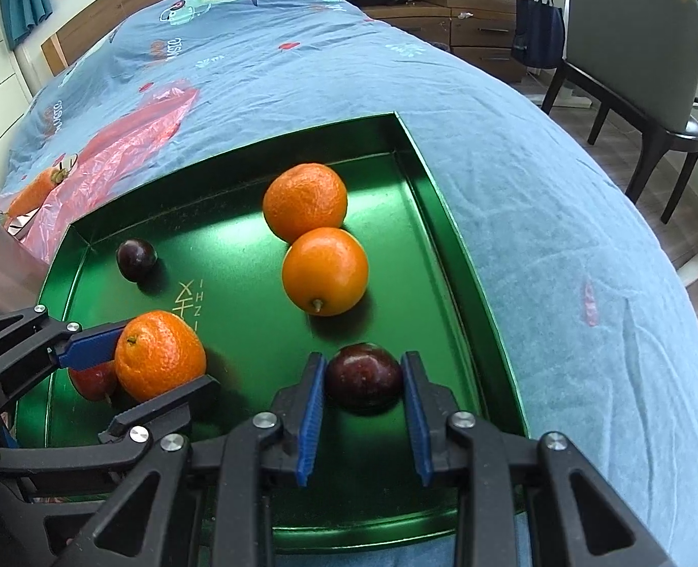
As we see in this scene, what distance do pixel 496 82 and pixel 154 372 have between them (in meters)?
0.401

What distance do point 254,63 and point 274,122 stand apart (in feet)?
0.899

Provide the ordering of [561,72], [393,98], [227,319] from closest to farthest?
[227,319], [393,98], [561,72]

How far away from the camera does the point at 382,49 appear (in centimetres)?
36.1

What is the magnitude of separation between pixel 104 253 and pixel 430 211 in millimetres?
258

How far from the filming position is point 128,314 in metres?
0.168

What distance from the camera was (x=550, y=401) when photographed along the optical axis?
0.100 m

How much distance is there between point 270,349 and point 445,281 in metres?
0.089

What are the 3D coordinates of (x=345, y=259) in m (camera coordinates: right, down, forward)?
(-0.002, -0.010, 0.123)

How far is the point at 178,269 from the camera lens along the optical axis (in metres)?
0.180

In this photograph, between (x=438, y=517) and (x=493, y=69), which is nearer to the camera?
(x=438, y=517)

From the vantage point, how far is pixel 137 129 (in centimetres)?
32.3

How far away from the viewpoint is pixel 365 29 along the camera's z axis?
476mm

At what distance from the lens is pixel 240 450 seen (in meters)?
0.067

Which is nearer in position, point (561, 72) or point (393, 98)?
point (393, 98)

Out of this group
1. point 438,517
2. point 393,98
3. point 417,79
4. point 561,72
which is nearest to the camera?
point 438,517

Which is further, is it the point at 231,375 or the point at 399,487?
the point at 231,375

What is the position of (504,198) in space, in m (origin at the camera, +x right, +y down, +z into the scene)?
(0.088, -0.048, 0.156)

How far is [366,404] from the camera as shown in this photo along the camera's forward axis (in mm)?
108

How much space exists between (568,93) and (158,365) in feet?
6.007

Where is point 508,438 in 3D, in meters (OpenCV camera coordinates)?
(0.045, 0.044, 0.072)

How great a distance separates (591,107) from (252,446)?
6.540 feet

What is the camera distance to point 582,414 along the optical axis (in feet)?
0.302
